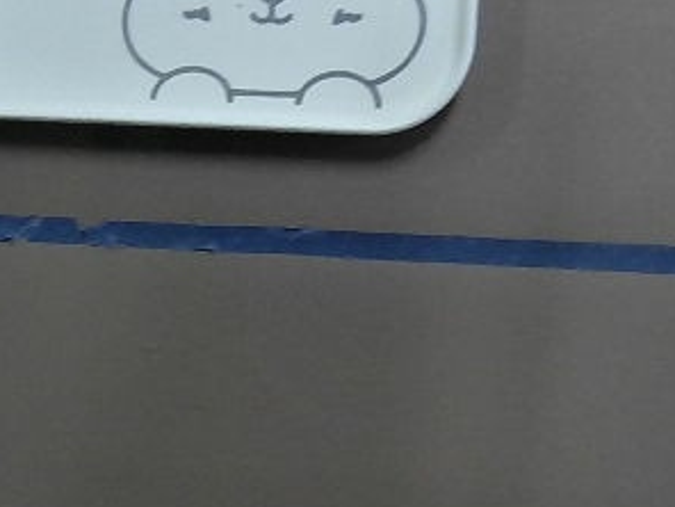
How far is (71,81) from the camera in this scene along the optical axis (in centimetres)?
39.4

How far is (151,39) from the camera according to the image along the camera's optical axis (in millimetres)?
392

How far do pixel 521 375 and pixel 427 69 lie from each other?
0.113 metres

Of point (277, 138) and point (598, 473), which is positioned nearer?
point (598, 473)

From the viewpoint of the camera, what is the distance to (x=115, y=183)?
390 millimetres

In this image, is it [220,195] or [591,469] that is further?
[220,195]

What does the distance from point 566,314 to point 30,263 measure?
19.6 cm

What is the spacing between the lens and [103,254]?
38.8 cm

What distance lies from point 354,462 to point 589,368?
88mm

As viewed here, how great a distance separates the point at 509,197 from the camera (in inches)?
14.65

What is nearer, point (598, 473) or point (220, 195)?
point (598, 473)

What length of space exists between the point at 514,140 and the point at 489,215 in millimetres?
28

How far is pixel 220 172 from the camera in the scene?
0.385 m

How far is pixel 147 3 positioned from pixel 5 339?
13.6 cm

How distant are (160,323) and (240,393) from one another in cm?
3.9

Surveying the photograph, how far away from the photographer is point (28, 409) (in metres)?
0.386

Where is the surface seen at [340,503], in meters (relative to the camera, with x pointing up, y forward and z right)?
(-0.087, 0.370, 0.001)

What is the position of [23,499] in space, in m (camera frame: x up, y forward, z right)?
(-0.089, 0.383, -0.114)

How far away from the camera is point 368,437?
1.216ft

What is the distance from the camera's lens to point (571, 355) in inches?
14.36

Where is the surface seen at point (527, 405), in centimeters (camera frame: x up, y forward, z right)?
(-5.2, 36.5, 6.6)
